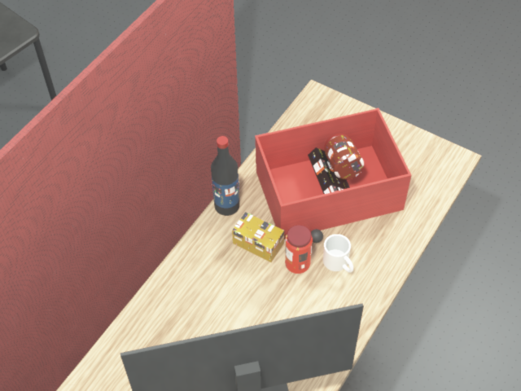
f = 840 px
1. Depth to the jar at [298, 249], please.
A: 2.24 metres
B: 1.52 metres
A
2. Depth to the box at [258, 237], please.
A: 2.34 metres
B: 0.76 metres
C: 4.11 metres
D: 1.33 metres
A
3. Depth to the bottle at [225, 180], please.
A: 1.24 metres
B: 2.33 metres
B
4. Depth to the mug at [337, 253], please.
A: 1.09 metres
B: 2.38 metres
C: 11.48 metres
D: 5.23 metres
B
5. Depth to pixel [160, 224], please.
A: 4.40 metres
B: 6.42 metres
C: 2.07 metres
D: 3.02 metres
D
6. Depth to pixel [70, 261], please.
A: 5.05 metres
B: 2.57 metres
C: 9.93 metres
D: 1.30 metres
B
7. the depth at pixel [353, 178]?
A: 0.56 metres
B: 2.54 metres
C: 1.20 metres
B
